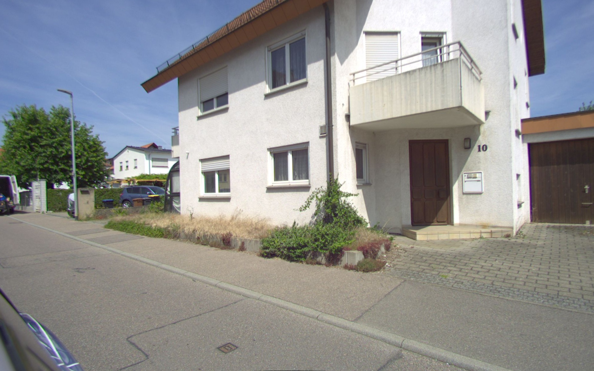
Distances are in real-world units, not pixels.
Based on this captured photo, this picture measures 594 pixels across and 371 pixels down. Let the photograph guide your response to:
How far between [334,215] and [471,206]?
3.62m

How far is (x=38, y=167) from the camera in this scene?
2294cm

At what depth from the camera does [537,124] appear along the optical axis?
846cm

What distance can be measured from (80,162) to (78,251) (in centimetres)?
2115

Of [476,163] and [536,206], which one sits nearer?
[476,163]

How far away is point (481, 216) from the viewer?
737 centimetres

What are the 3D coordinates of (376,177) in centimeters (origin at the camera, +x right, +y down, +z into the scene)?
(220, -18, 807)

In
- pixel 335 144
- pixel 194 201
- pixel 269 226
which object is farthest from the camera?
pixel 194 201

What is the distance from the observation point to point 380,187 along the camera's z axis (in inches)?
316

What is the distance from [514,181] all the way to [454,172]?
1.26m

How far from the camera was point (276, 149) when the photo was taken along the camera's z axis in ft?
26.7

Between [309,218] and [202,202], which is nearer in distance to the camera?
[309,218]

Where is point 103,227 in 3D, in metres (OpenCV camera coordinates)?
(-7.72, 1.70, 12.60)

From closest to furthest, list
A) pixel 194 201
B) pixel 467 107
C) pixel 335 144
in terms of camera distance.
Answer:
1. pixel 467 107
2. pixel 335 144
3. pixel 194 201

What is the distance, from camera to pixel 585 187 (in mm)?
8100

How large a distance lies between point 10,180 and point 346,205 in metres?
25.1

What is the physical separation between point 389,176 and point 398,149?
684 millimetres

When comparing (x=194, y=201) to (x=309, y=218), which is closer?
(x=309, y=218)

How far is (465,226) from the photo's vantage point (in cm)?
750

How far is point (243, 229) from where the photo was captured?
754 cm

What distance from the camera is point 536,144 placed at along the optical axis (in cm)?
877

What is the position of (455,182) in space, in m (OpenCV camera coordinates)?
(4.08, -0.05, 7.70)

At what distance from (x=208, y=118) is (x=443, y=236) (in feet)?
24.8
